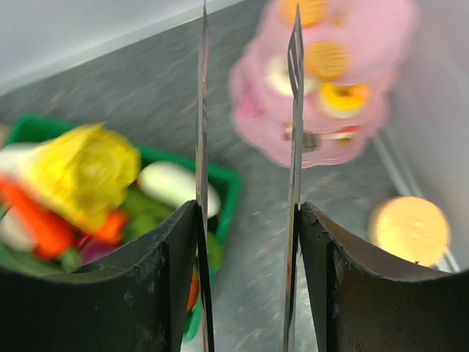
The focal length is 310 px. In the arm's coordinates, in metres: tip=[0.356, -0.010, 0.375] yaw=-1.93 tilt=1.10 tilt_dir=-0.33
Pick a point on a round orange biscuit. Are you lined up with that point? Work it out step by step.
Round orange biscuit: pixel (312, 0)
Spot straight below the gripper: (260, 230)
Offset right in the image ≈ 0.064 m
Offset up in the image ≈ 0.240 m
Image right, in the arm's axes = (cos(yaw), sin(yaw)) = (cos(-1.93), sin(-1.93)) = (-0.352, -0.936)
Image up, in the arm's axes = (-sin(yaw), cos(yaw)) = (0.936, -0.352)
Move = offset right · image right + offset up · image up = 0.064 · (-0.352, -0.936) + 0.240 · (0.936, -0.352) = (0.202, -0.144) m
New position = tip + move = (0.356, -0.010) + (0.202, -0.144) = (0.558, -0.154) m
Length of the move = √(0.202² + (-0.144)²) = 0.248 m
Lined up (within 0.02 m)? 0.248 ≥ 0.02, so no
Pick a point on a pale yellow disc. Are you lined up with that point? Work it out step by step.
Pale yellow disc: pixel (409, 229)
Spot straight below the gripper: (260, 230)
Offset right in the image ≈ 0.222 m
Offset up in the image ≈ -0.002 m
Image right, in the arm's axes = (cos(yaw), sin(yaw)) = (cos(-1.93), sin(-1.93)) = (-0.352, -0.936)
Image up, in the arm's axes = (-sin(yaw), cos(yaw)) = (0.936, -0.352)
Move = offset right · image right + offset up · image up = 0.222 · (-0.352, -0.936) + (-0.002) · (0.936, -0.352) = (-0.080, -0.207) m
New position = tip + move = (0.356, -0.010) + (-0.080, -0.207) = (0.276, -0.217) m
Length of the move = √((-0.080)² + (-0.207)²) = 0.222 m
Lined up (within 0.02 m)? 0.222 ≥ 0.02, so no
